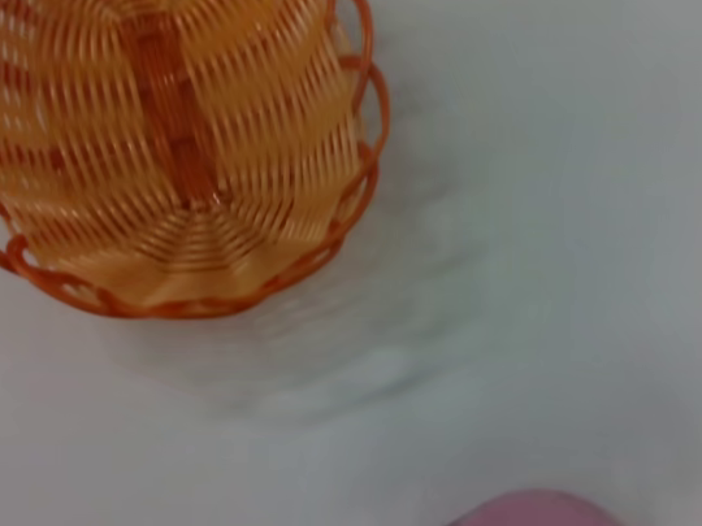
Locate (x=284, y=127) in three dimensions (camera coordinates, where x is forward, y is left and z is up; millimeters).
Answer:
(257, 22, 44)

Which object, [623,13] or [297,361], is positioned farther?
[623,13]

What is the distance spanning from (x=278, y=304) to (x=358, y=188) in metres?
0.046

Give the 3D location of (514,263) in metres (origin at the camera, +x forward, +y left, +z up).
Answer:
(0.254, -0.053, 0.000)

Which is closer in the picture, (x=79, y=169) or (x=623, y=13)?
(x=79, y=169)

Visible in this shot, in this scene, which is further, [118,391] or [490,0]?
[490,0]

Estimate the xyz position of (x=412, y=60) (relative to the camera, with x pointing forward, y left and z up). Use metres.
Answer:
(0.283, -0.022, 0.073)

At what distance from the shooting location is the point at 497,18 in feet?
0.957

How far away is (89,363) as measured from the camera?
0.776 ft

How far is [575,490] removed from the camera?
228mm

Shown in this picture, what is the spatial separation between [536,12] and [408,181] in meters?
0.087

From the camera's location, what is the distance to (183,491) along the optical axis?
0.224 meters

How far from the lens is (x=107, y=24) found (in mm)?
273

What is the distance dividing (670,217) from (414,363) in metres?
0.102

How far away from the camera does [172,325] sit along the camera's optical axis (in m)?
0.242

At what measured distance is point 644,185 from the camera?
0.877ft

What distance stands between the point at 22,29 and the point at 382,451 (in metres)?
0.177

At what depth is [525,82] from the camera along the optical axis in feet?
0.923

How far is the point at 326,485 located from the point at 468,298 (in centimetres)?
7.2

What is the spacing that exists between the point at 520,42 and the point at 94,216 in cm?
16.2

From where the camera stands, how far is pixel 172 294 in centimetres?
22.0
